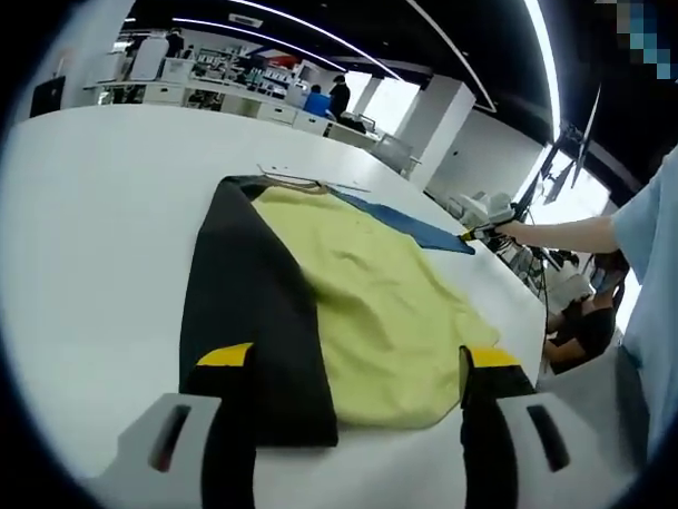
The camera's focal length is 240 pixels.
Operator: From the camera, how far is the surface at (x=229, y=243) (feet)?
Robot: 0.7 feet
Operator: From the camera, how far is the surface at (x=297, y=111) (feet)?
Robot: 6.8 feet
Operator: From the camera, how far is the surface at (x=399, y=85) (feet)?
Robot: 15.4 feet
